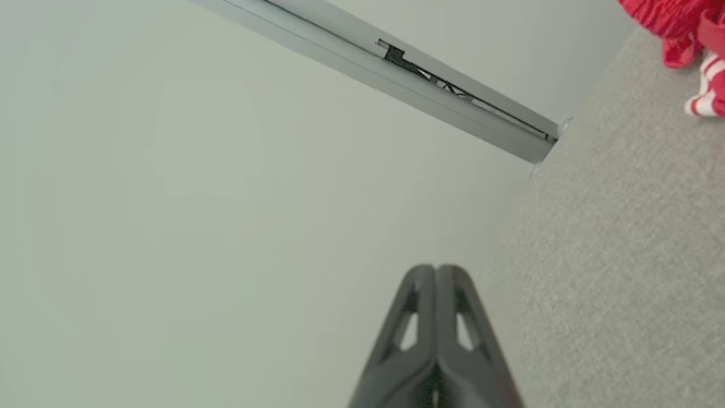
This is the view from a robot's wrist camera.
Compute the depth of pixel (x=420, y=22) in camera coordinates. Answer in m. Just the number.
0.658

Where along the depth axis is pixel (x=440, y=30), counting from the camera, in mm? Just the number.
659

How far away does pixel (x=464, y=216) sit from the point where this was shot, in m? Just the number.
0.780

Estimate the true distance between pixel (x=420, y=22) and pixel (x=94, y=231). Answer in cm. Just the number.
56.7

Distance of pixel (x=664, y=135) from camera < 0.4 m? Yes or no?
Yes

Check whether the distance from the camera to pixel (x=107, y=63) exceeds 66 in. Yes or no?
No

